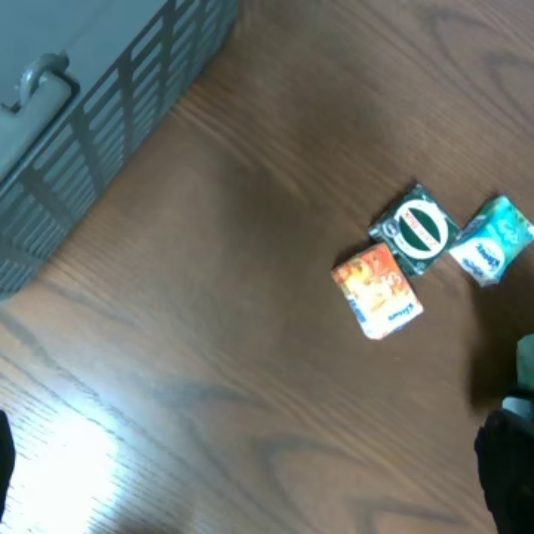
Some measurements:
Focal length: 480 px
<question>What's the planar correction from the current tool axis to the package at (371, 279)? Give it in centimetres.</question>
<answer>11.6 centimetres to the right, then 12.6 centimetres down</answer>
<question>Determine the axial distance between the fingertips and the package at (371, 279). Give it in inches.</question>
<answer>approximately 12.2 inches</answer>
